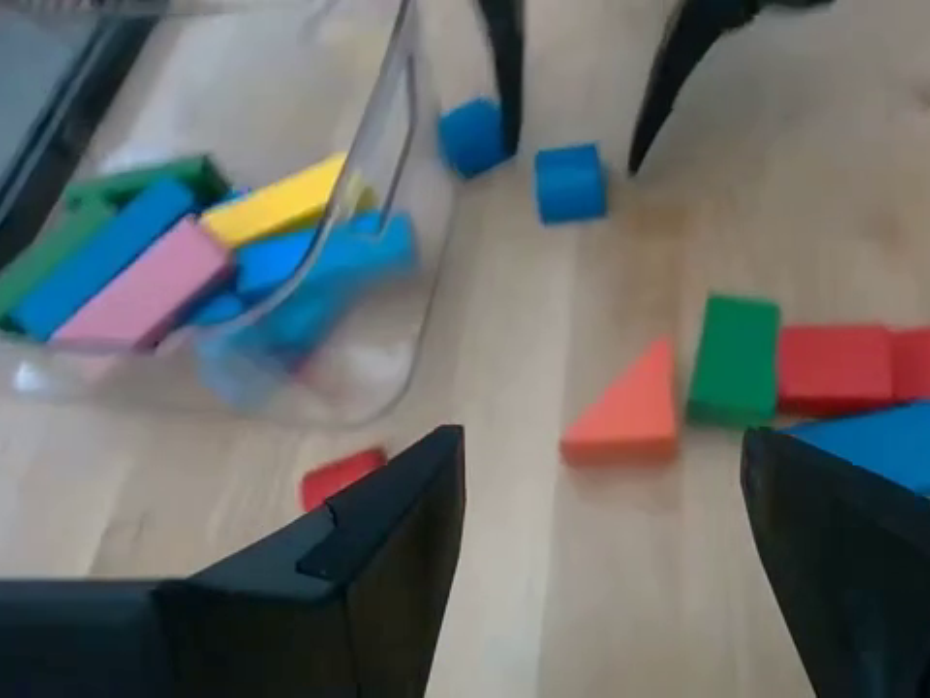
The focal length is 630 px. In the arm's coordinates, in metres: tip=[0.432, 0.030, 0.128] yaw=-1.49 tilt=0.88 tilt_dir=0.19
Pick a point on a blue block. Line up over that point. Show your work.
Blue block: at (161, 204)
Where the gripper would land: (623, 592)
Offset right in the picture ≈ -0.203 m
Offset up in the picture ≈ 0.168 m
Picture right, in the arm's axes = (cos(yaw), sin(yaw)) = (cos(-1.49), sin(-1.49)) = (0.081, -0.997)
Picture up, in the arm's axes = (-sin(yaw), cos(yaw)) = (0.997, 0.081)
Move = offset right · picture right + offset up · picture up = -0.203 · (0.081, -0.997) + 0.168 · (0.997, 0.081) = (0.151, 0.216) m
Goal = tip + move = (0.432, 0.030) + (0.151, 0.216) = (0.583, 0.246) m
Length of the move = √(0.151² + 0.216²) = 0.264 m
Lined up before the move (within 0.02 m)? 0.264 ≥ 0.02, so no
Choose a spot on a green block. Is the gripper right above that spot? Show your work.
Green block: at (733, 367)
Where the gripper would land: (623, 592)
Offset right in the picture ≈ 0.045 m
Offset up in the picture ≈ 0.075 m
Picture right, in the arm's axes = (cos(yaw), sin(yaw)) = (cos(-1.49), sin(-1.49)) = (0.081, -0.997)
Picture up, in the arm's axes = (-sin(yaw), cos(yaw)) = (0.997, 0.081)
Move = offset right · picture right + offset up · picture up = 0.045 · (0.081, -0.997) + 0.075 · (0.997, 0.081) = (0.078, -0.039) m
Goal = tip + move = (0.432, 0.030) + (0.078, -0.039) = (0.510, -0.009) m
Length of the move = √(0.078² + (-0.039)²) = 0.087 m
Lined up (within 0.02 m)? 0.087 ≥ 0.02, so no
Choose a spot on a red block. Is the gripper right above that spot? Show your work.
Red block: at (834, 355)
Where the gripper would land: (623, 592)
Offset right in the picture ≈ 0.079 m
Offset up in the picture ≈ 0.075 m
Picture right, in the arm's axes = (cos(yaw), sin(yaw)) = (cos(-1.49), sin(-1.49)) = (0.081, -0.997)
Picture up, in the arm's axes = (-sin(yaw), cos(yaw)) = (0.997, 0.081)
Move = offset right · picture right + offset up · picture up = 0.079 · (0.081, -0.997) + 0.075 · (0.997, 0.081) = (0.081, -0.073) m
Goal = tip + move = (0.432, 0.030) + (0.081, -0.073) = (0.513, -0.043) m
Length of the move = √(0.081² + (-0.073)²) = 0.109 m
Lined up (within 0.02 m)? 0.109 ≥ 0.02, so no
